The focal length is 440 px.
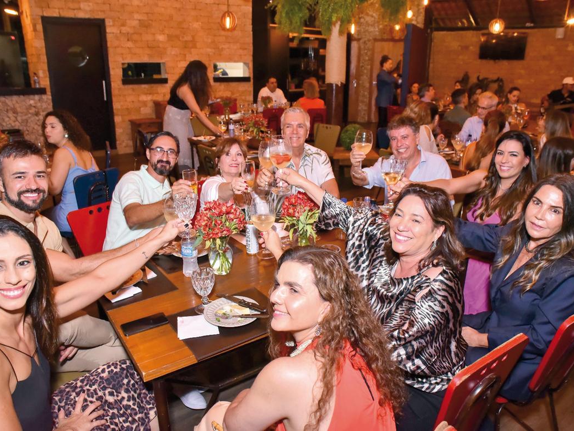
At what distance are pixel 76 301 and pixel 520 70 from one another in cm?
1522

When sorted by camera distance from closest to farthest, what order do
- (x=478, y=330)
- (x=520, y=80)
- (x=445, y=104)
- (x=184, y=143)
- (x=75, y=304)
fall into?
(x=75, y=304) < (x=478, y=330) < (x=184, y=143) < (x=445, y=104) < (x=520, y=80)

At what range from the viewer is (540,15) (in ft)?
43.1

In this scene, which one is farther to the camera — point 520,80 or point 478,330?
point 520,80

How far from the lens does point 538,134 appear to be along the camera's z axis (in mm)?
6342

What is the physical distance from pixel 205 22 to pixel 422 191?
32.3ft

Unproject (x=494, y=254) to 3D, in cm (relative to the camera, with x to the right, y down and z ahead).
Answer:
(141, 26, 299)

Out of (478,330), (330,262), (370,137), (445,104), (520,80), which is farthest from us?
(520,80)

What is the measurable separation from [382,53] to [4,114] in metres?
10.1

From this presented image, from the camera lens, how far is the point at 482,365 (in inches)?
62.5

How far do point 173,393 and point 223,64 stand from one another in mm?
9463

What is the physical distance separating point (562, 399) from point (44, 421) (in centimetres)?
311

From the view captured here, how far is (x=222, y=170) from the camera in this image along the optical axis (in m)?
3.52

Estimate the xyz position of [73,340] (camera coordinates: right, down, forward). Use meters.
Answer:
(-1.14, 0.67, 2.38)

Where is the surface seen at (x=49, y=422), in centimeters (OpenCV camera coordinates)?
(-93, 82, 176)

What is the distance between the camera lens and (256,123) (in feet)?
22.5

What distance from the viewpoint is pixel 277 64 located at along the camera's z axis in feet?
39.7

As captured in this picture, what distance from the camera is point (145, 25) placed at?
9.65m

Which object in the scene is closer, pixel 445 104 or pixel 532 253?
pixel 532 253

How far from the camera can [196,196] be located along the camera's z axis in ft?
8.32

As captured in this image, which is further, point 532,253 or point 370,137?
point 370,137

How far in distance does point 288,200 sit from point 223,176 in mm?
1074

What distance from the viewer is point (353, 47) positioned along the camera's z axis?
13.5 metres
